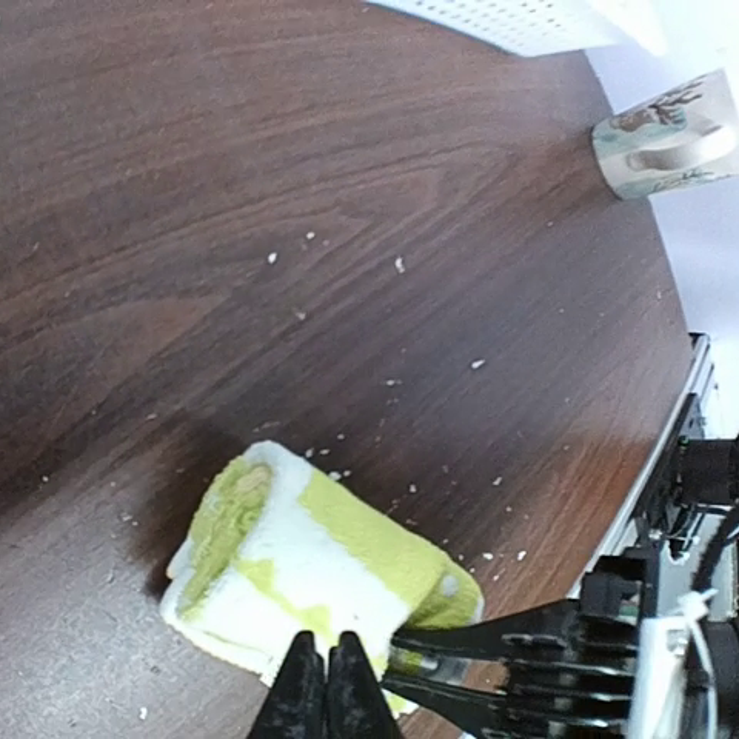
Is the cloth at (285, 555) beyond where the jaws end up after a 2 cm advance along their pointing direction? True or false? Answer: true
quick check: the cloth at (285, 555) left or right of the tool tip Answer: Easy: left.
